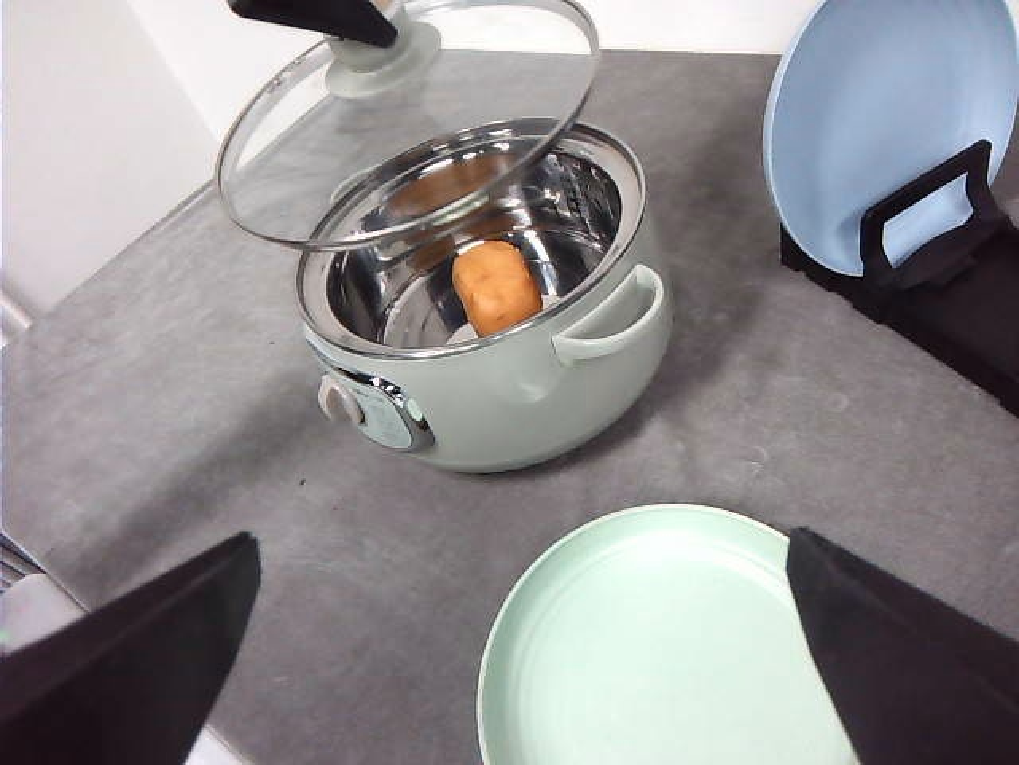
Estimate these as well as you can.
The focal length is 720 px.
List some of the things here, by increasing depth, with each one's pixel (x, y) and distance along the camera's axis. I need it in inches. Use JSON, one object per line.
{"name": "light green plate", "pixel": [659, 635], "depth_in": 15.4}
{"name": "blue plate", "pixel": [870, 96], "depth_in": 18.8}
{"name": "black dish rack", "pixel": [957, 298], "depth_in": 19.0}
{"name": "orange food item", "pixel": [494, 282], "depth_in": 19.1}

